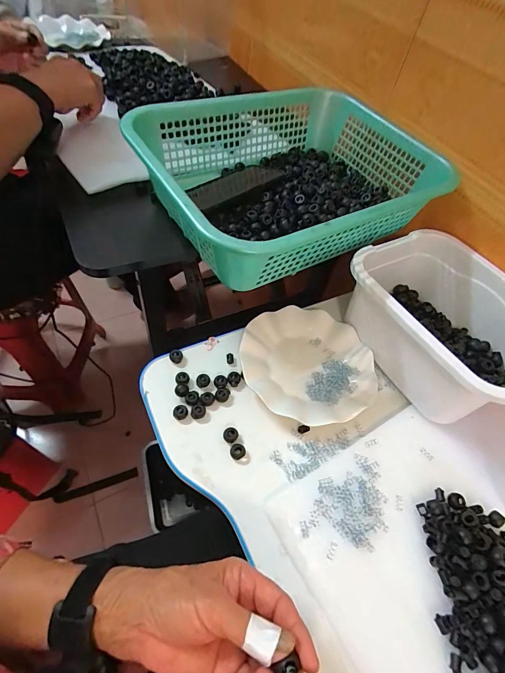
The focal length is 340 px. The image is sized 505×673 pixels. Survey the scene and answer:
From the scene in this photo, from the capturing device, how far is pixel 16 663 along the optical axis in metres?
0.252

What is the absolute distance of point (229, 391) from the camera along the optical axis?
437mm

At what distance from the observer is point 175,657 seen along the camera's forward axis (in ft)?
0.792

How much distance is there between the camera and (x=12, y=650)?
253 mm

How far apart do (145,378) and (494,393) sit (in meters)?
0.402

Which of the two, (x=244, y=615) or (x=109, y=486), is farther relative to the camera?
(x=109, y=486)

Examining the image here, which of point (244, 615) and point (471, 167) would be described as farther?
point (471, 167)

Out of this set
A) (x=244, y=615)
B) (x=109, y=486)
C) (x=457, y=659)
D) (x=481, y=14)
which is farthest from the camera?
(x=109, y=486)

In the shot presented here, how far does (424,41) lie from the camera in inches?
18.02

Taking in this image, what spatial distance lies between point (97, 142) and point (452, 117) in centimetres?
55.2

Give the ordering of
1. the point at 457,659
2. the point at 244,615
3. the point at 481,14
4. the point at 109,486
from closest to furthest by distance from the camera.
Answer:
the point at 244,615 < the point at 457,659 < the point at 481,14 < the point at 109,486

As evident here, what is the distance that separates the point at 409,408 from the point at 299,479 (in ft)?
0.609

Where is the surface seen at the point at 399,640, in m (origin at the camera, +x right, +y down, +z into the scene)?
(0.138, 0.286, 0.316)

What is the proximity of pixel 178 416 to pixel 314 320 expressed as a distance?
247 mm

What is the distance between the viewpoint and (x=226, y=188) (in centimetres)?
56.1

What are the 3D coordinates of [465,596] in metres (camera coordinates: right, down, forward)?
(0.205, 0.250, 0.324)

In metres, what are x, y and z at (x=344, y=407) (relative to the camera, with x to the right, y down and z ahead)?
(0.116, 0.090, 0.427)

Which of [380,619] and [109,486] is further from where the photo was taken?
[109,486]

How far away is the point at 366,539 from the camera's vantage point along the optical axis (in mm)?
352

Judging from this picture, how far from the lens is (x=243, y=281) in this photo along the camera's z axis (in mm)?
386

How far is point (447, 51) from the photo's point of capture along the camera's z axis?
1.425 ft

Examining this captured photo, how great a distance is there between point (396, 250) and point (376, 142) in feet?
0.620

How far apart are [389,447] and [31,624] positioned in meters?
0.383
